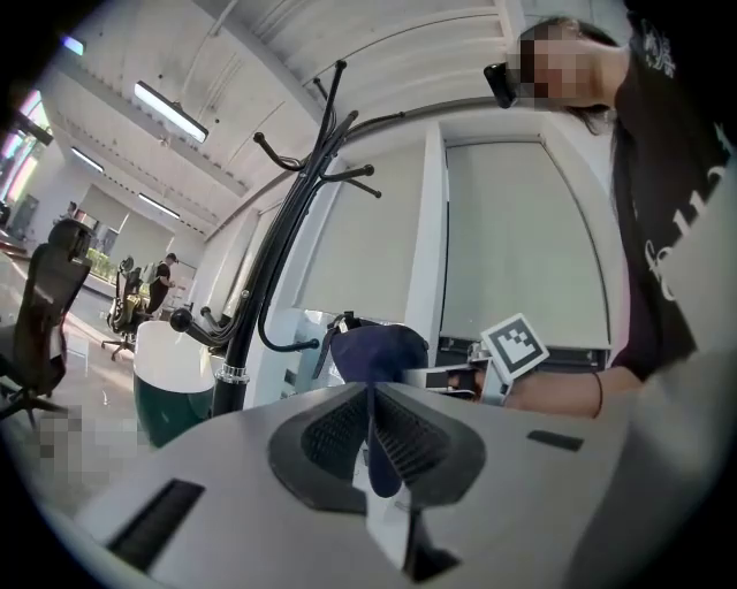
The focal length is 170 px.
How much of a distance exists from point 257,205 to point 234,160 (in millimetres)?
782

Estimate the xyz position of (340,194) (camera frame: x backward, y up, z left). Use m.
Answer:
(-1.336, 0.845, 0.258)

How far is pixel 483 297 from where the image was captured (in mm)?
663

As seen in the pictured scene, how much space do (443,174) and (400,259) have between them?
0.551 meters

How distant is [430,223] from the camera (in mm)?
650

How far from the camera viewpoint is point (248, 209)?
7.645 feet

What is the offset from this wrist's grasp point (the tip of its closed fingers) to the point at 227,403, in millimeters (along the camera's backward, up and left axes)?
(-83, -110, 224)

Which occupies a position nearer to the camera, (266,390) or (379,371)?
(379,371)

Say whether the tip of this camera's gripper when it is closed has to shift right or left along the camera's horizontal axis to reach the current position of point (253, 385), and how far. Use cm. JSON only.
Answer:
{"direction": "left", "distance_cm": 72.0}

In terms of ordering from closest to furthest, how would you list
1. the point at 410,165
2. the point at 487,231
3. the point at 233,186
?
1. the point at 487,231
2. the point at 410,165
3. the point at 233,186

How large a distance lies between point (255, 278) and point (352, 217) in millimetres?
1043

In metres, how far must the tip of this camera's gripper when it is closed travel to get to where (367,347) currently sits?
0.121

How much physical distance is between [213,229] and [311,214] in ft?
13.437

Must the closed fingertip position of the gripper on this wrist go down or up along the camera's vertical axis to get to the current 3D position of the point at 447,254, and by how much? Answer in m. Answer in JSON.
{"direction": "up", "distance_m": 0.251}

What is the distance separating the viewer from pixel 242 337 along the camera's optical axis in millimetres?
223

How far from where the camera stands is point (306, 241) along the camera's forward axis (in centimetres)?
117.9

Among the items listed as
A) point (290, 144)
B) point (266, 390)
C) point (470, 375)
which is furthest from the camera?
point (290, 144)

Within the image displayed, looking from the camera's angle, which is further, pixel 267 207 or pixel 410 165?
pixel 267 207

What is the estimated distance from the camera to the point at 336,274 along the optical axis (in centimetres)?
102.1

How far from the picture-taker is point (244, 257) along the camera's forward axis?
220.3 cm

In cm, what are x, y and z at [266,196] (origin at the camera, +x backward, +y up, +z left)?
(-215.9, 147.7, 155.1)

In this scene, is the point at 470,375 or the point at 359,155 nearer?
the point at 470,375

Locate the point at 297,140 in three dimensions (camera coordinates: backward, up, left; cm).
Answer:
(-149.0, 174.0, 82.3)

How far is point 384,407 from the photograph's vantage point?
0.092 meters

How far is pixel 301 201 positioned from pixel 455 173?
3.719 ft

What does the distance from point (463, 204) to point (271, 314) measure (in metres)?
1.308

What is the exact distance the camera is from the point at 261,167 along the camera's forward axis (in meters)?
1.891
